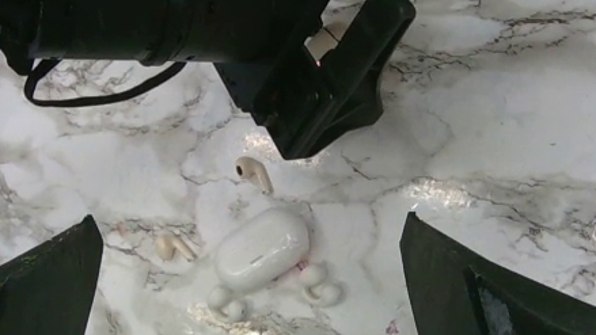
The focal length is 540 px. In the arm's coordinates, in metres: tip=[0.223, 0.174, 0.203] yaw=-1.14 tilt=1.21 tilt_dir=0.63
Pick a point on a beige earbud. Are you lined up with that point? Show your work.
Beige earbud: at (250, 168)
Going straight down, the gripper lands at: (408, 276)
Offset right in the image ≈ -0.099 m
Offset up in the image ≈ 0.075 m
Image right, in the arm's axes = (cos(yaw), sin(yaw)) = (cos(-1.14), sin(-1.14)) = (0.418, -0.909)
Image up, in the arm's axes = (-sin(yaw), cos(yaw)) = (0.909, 0.418)
Move = offset right × image right + offset up × image up = -0.099 × (0.418, -0.909) + 0.075 × (0.909, 0.418) = (0.027, 0.121) m
New position = tip + move = (0.223, 0.174) + (0.027, 0.121) = (0.250, 0.295) m
Distance to move = √(0.027² + 0.121²) = 0.124 m
Lined up (within 0.02 m)? 0.124 ≥ 0.02, so no
